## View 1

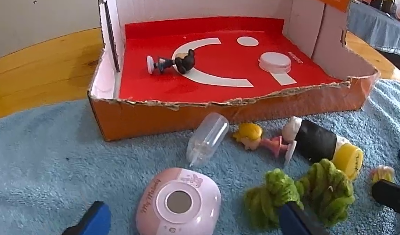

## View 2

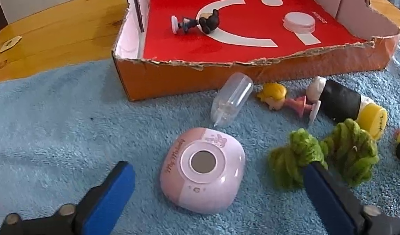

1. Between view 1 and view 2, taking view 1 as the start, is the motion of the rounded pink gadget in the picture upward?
yes
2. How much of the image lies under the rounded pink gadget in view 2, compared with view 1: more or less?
more
